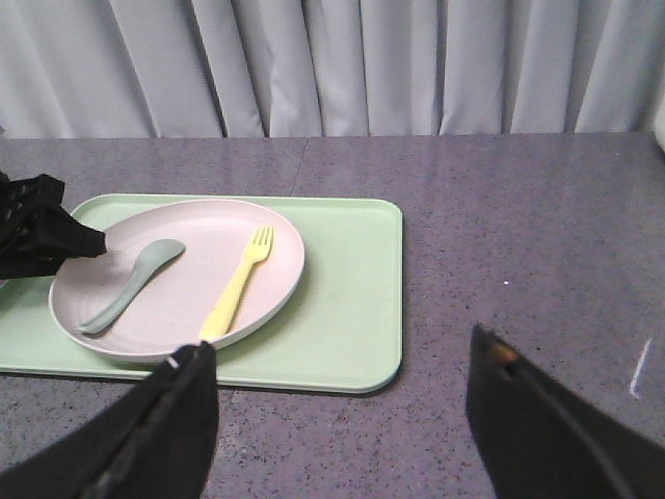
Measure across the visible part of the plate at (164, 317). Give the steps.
Actual span ≈ 21.9 cm
Edges: (50, 307), (303, 253)
Span in pixels = √((303 - 50)² + (307 - 253)²) = 259 px
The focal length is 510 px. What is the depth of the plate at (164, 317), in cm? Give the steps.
Depth = focal length · actual span / span in pixels = 510 · 21.9 / 259 = 43.1 cm
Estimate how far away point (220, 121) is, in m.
0.783
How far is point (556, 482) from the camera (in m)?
0.075
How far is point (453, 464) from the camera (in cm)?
33.4
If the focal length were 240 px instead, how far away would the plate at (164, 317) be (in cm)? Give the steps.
Depth = focal length · actual span / span in pixels = 240 · 21.9 / 259 = 20.3 cm
